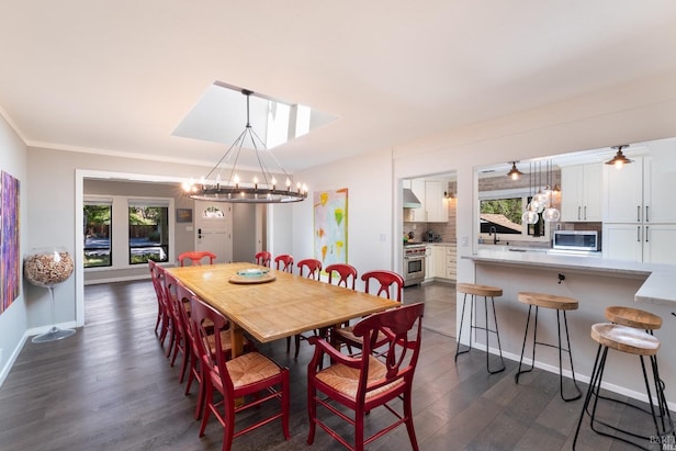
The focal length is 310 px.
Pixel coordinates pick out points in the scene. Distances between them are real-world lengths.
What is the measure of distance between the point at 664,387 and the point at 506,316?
1.12 m

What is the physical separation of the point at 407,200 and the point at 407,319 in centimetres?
471

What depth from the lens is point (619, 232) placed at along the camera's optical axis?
405 cm

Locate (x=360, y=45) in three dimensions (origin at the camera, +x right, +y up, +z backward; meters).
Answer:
(0.13, 1.05, -1.79)

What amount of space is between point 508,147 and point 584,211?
8.85 feet

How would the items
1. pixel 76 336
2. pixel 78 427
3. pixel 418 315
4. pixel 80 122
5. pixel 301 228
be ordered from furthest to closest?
pixel 301 228, pixel 76 336, pixel 80 122, pixel 78 427, pixel 418 315

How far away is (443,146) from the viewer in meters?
3.53

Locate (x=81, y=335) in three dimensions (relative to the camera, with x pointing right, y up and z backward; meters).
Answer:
(-3.07, -1.31, -3.71)

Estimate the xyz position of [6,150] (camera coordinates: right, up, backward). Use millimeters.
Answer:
(-3048, 687, -2826)

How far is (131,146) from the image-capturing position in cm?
402

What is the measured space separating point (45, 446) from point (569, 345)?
378cm

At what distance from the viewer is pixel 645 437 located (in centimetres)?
195

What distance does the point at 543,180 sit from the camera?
17.8 ft

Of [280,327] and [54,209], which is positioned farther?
[54,209]

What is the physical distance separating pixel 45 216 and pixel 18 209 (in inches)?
28.5

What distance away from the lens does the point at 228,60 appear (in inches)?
76.6

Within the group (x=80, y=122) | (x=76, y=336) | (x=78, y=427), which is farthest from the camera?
(x=76, y=336)

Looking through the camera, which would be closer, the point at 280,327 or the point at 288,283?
the point at 280,327

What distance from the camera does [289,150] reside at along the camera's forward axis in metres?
4.41

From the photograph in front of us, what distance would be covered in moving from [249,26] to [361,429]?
2175 millimetres

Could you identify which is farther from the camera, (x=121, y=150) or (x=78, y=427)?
(x=121, y=150)

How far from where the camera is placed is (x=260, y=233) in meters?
8.61

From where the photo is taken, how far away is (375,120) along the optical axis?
10.2 ft
